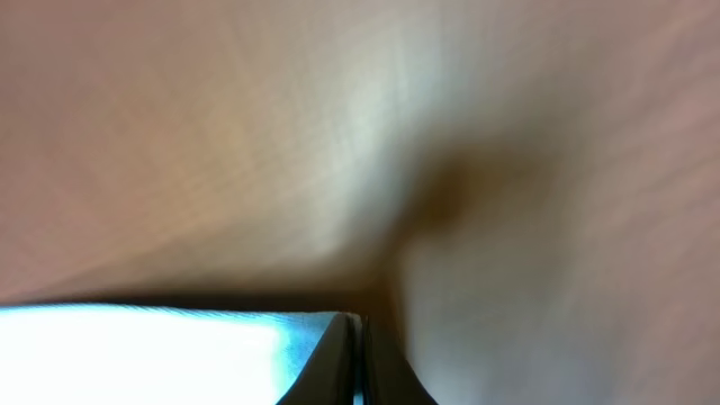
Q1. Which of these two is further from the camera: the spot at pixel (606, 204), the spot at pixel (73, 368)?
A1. spot at pixel (73, 368)

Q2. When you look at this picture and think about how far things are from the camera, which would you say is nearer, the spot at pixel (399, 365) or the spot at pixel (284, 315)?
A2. spot at pixel (399, 365)

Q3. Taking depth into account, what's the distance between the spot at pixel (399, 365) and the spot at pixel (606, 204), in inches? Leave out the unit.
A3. 3.2

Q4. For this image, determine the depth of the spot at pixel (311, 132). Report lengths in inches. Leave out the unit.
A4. 4.7

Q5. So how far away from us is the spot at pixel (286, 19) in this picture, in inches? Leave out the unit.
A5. 4.5

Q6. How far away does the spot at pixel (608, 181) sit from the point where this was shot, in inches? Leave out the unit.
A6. 4.1

